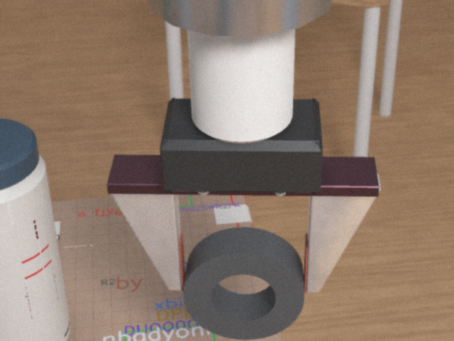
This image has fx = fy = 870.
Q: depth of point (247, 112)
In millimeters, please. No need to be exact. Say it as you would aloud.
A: three hundred fifty-three millimetres
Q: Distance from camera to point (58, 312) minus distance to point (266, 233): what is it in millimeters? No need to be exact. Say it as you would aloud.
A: eighty-nine millimetres
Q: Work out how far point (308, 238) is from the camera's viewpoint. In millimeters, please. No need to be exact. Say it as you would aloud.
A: four hundred sixteen millimetres
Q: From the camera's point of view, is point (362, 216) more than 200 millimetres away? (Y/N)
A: Y
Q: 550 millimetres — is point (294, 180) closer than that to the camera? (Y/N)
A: Y
